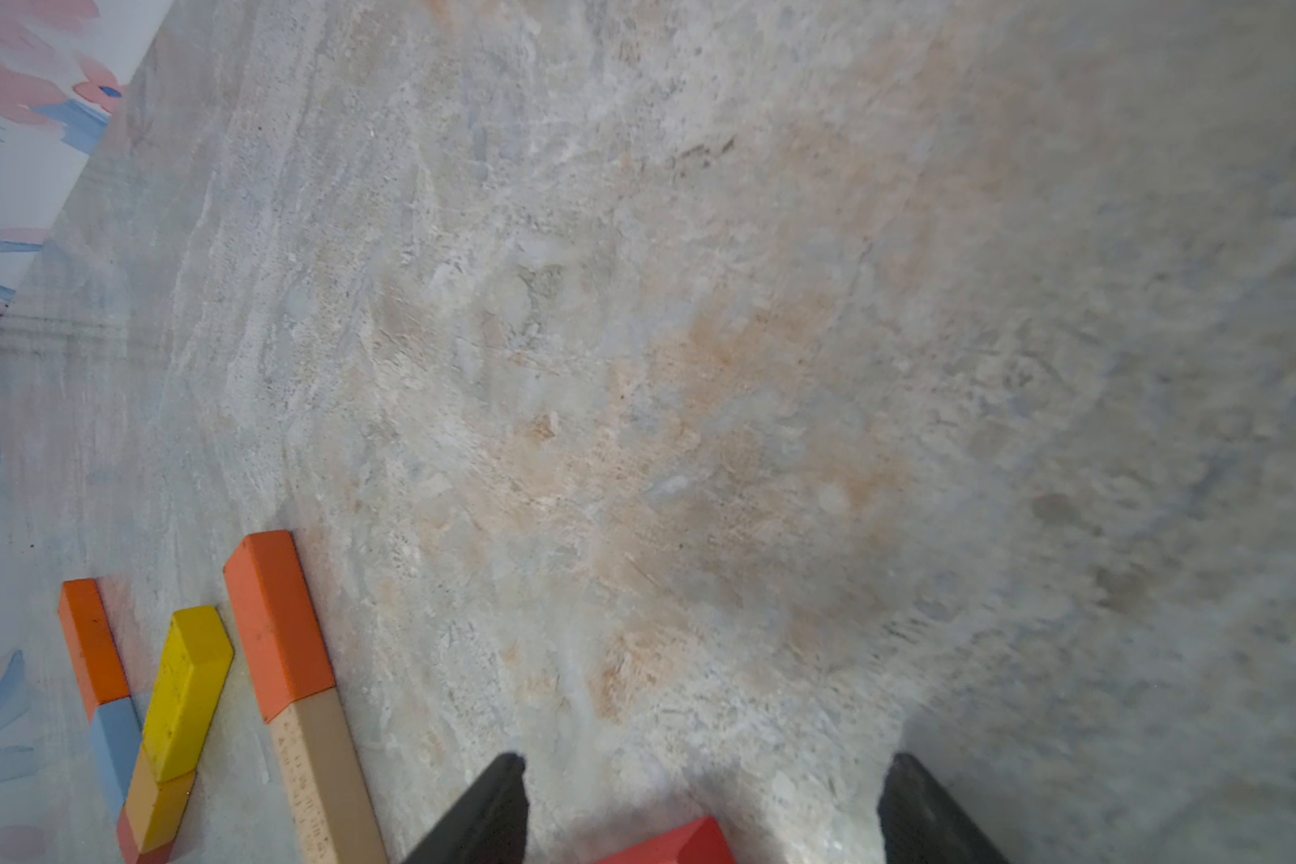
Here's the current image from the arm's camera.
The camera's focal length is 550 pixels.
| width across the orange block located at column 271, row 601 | 1 inch. |
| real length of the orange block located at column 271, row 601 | 2 inches. |
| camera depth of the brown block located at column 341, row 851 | 7 inches. |
